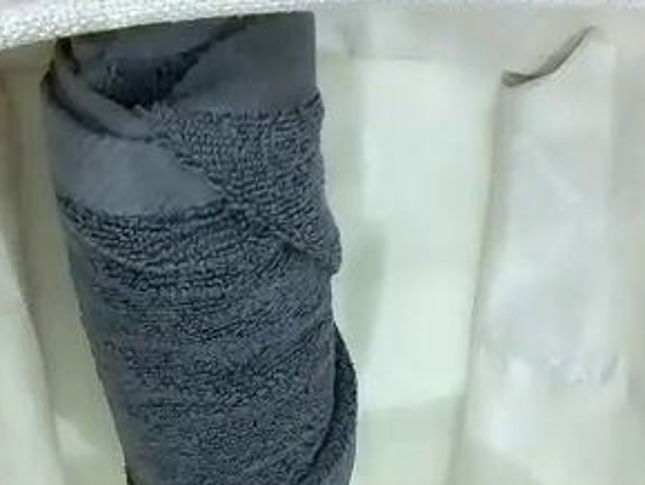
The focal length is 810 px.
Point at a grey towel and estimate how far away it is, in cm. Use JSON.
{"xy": [185, 123], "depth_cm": 16.6}
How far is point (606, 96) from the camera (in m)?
0.252
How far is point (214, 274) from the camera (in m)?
0.196
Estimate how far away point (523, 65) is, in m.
0.265
